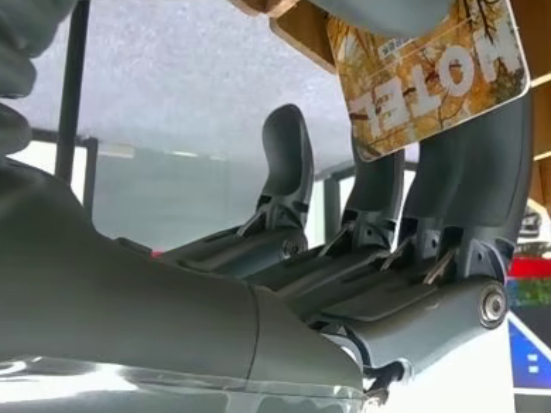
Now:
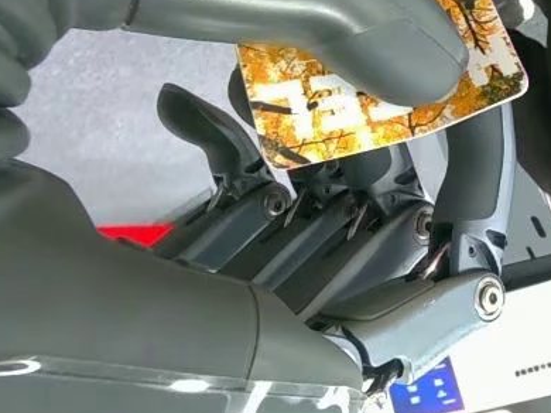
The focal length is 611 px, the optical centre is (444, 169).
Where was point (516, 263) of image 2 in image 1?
out of view
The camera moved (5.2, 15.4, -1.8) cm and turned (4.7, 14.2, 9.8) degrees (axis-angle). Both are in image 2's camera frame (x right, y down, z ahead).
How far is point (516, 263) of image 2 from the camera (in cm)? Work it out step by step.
In image 1: out of view, so can't triangulate
Depth by eye ≈ 113.0 cm
